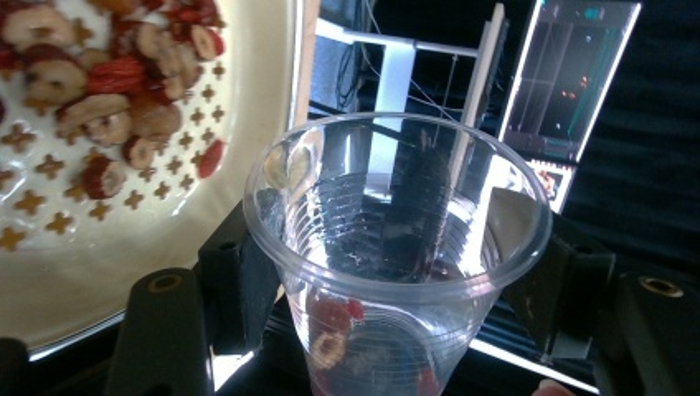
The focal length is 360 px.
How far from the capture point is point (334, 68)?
1845mm

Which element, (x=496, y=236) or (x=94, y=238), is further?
(x=94, y=238)

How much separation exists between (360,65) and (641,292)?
2.204m

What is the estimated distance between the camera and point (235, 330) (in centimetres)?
7.4

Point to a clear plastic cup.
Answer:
[397, 240]

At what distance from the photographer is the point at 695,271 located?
6.341 ft

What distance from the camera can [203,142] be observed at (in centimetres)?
15.9

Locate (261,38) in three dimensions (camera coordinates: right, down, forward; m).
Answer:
(-0.038, -0.070, 0.157)

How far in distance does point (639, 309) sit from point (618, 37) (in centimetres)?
199.1

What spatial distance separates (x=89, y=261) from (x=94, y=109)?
2.10 inches

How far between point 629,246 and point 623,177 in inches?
16.45

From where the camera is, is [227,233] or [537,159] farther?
[537,159]

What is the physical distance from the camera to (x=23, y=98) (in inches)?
3.68

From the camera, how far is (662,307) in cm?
5.9

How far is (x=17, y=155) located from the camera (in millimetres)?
96

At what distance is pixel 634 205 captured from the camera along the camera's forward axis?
1.916 meters

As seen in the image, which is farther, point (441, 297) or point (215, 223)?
point (215, 223)

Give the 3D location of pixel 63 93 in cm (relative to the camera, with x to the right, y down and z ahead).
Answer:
(-7.7, -2.8, 9.5)
